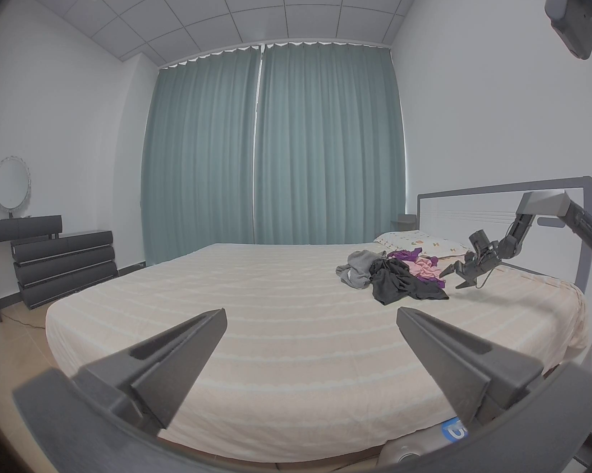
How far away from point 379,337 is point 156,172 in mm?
2791

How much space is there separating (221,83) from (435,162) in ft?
8.37

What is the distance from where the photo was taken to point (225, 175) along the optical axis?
1.96 meters

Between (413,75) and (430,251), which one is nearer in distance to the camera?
(430,251)

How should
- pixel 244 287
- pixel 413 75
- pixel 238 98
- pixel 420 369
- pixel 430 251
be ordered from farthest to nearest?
pixel 238 98 → pixel 413 75 → pixel 430 251 → pixel 244 287 → pixel 420 369

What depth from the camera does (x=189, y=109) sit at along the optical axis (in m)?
1.88

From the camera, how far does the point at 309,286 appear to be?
755mm

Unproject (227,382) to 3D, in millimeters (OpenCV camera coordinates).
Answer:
(-134, 279, 297)

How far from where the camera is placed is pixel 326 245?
161.6 centimetres

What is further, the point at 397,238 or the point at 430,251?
the point at 397,238

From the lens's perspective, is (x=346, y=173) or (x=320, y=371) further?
(x=346, y=173)

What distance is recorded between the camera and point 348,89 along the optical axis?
1.71 m

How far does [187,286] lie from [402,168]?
220.9 cm

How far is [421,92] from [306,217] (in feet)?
5.79

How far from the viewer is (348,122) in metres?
1.78

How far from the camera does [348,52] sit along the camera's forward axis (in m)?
1.62

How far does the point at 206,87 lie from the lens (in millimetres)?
1818

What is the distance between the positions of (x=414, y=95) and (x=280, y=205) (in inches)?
73.38

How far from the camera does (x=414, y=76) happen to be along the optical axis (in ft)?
4.12

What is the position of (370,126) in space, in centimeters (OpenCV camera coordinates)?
(82.1, -123.1, 176.8)

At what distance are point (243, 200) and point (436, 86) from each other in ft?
7.16

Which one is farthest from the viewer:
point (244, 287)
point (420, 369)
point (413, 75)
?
point (413, 75)

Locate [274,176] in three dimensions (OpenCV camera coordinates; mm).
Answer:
(-237, -642, 1929)
